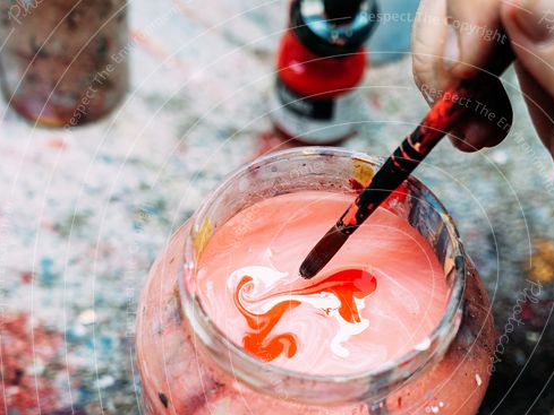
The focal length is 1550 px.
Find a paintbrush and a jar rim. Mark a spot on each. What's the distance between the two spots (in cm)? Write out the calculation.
Paintbrush: pixel (407, 158), depth: about 43.6 cm
Jar rim: pixel (297, 378), depth: about 42.1 cm
Offset in the image plane: about 6.8 cm
Depth offset = 43.6 - 42.1 = 1.5 cm
Total distance = sqrt(offset in the image plane^2 + depth offset^2) = sqrt(6.8^2 + 1.5^2) = 7.0 cm
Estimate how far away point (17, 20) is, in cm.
59.2
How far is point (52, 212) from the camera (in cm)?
60.1
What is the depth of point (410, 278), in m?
0.465
